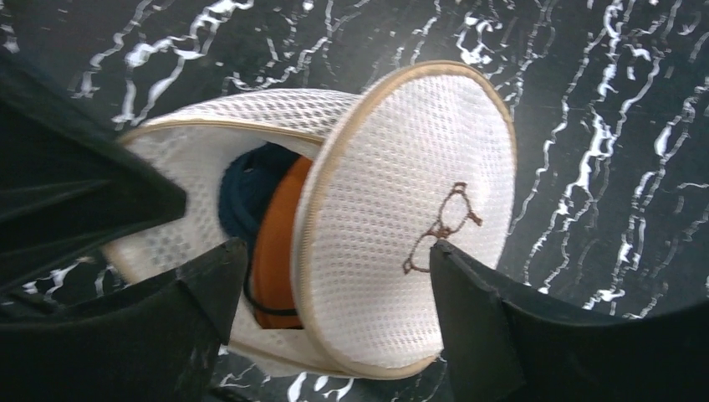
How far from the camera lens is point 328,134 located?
142 mm

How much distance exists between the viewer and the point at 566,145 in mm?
298

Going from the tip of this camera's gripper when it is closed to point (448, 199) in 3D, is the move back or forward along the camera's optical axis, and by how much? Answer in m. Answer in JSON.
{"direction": "forward", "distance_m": 0.035}

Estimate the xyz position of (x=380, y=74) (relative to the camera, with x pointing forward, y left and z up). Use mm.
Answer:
(284, -19, 102)

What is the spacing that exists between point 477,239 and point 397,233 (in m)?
0.062

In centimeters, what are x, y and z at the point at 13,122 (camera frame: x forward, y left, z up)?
(8.9, 8.5, 2.0)

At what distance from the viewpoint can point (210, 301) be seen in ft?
0.358

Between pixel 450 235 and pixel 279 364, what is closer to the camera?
pixel 279 364

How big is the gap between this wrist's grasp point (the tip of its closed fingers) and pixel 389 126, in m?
0.055

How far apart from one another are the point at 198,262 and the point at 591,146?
1.039 ft

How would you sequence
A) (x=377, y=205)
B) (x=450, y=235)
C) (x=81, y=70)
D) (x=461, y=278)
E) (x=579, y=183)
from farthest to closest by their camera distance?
(x=579, y=183) > (x=81, y=70) > (x=450, y=235) > (x=377, y=205) > (x=461, y=278)

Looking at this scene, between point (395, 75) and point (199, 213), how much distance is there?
0.336 ft

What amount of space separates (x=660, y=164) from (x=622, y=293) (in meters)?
0.115

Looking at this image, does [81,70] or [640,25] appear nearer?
[81,70]

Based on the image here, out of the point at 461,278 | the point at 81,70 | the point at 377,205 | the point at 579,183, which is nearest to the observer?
the point at 461,278

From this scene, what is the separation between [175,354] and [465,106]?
0.525 ft

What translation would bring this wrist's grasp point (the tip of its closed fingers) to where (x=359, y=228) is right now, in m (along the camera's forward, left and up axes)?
(0.007, -0.010, 0.008)

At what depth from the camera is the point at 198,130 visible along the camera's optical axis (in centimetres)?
13.1

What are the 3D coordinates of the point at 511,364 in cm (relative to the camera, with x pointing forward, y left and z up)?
(7.4, -3.2, -3.3)

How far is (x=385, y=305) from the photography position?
0.589 feet

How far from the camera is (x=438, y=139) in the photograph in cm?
17.2

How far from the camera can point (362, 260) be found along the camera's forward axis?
162 mm

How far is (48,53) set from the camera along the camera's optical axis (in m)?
0.259

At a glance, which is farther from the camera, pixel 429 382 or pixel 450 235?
pixel 429 382

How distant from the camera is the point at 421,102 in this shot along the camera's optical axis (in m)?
0.162

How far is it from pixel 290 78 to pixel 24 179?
205 mm

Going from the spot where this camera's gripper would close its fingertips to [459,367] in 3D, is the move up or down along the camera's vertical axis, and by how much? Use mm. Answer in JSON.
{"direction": "down", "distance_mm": 31}
